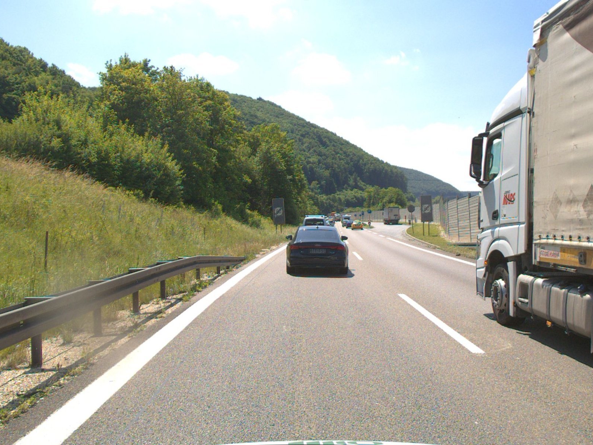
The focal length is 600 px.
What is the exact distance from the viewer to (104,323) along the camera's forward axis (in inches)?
360

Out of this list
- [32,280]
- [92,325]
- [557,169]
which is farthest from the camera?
[32,280]

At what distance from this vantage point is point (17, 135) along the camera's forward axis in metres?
34.7

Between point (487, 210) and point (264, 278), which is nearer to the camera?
point (487, 210)

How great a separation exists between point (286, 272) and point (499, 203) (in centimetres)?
992

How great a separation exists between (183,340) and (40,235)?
9.66 m

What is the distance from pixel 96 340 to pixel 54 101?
114 feet

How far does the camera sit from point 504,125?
9.39 m

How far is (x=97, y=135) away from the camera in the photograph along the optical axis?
4224 cm

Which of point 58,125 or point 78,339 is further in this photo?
point 58,125

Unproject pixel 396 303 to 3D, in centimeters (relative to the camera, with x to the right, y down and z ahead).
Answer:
(197, 151, 1174)

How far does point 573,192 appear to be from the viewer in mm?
6863

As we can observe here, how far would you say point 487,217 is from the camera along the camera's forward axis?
33.1 ft

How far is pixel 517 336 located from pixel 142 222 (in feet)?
61.1

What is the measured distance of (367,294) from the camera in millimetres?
13059

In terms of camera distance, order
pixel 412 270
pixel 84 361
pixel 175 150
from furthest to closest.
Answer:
pixel 175 150 > pixel 412 270 > pixel 84 361

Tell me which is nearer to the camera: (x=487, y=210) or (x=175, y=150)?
(x=487, y=210)

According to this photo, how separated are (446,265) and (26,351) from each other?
16809mm

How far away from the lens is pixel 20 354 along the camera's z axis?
6803mm

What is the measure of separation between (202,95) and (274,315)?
178ft

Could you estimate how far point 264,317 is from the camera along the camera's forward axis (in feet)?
31.7

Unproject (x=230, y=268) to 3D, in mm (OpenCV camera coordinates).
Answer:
(-2107, 1403, 19174)

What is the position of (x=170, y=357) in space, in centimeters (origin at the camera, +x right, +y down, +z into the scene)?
(-145, 147, 688)
